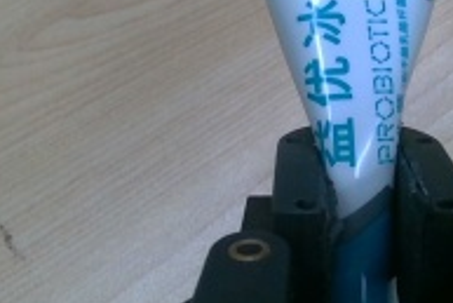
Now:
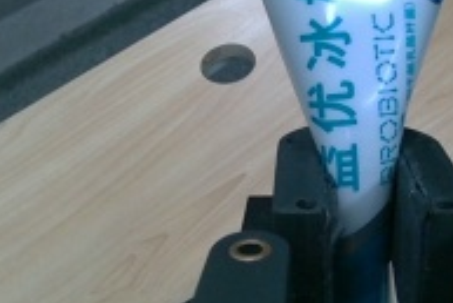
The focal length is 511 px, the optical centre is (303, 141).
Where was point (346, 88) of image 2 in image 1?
moved
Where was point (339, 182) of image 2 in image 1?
moved
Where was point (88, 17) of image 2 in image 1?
out of view
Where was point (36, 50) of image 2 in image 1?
out of view
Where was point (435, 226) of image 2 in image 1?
on the gripper
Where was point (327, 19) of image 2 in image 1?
moved
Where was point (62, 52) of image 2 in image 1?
out of view
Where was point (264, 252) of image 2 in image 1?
on the gripper
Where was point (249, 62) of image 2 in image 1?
out of view
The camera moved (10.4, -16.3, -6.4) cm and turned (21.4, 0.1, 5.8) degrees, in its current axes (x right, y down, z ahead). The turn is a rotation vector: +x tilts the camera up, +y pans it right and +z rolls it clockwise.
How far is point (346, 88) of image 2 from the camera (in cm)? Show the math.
Same point in image 1: it moved, so can't triangulate
Estimated depth ≈ 8.2 cm
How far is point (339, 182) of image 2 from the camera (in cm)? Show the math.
Same point in image 1: it moved, so can't triangulate
Estimated depth ≈ 8.9 cm
